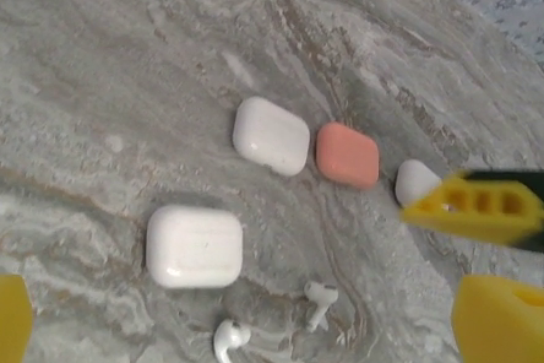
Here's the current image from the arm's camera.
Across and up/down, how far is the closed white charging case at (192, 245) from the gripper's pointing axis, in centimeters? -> Left 2.2 centimeters; down 10.4 centimeters.
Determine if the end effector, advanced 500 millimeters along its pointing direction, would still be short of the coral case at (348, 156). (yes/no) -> No.
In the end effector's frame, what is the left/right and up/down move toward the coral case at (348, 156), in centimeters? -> Right 8.6 centimeters; down 11.1 centimeters.
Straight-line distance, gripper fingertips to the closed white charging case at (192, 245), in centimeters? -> 17.2 centimeters.
